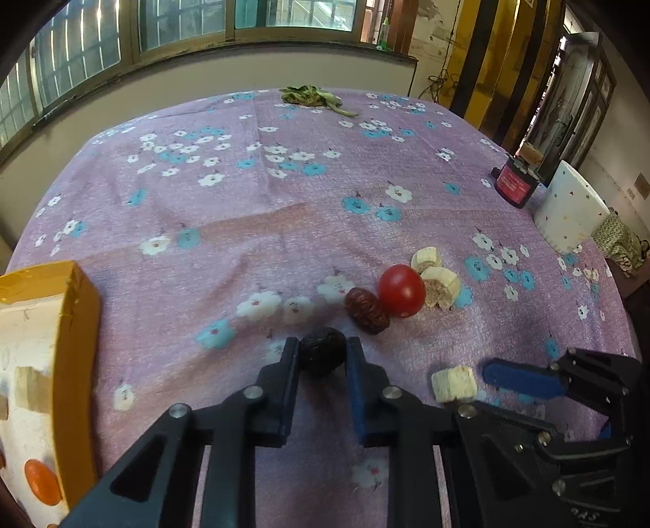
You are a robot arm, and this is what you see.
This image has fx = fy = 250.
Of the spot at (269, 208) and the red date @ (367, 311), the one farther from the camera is the spot at (269, 208).
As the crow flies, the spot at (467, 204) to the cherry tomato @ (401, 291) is 18 centimetres.
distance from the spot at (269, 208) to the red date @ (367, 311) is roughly 11 centimetres
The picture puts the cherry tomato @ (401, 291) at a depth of 13 centimetres.
